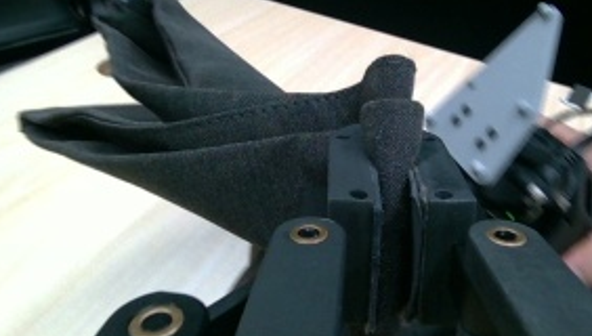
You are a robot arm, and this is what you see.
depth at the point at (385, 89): 9.9 centimetres
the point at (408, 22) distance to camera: 115.8 centimetres
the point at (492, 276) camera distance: 6.1 centimetres
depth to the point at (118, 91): 47.4 centimetres
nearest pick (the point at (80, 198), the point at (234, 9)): the point at (80, 198)
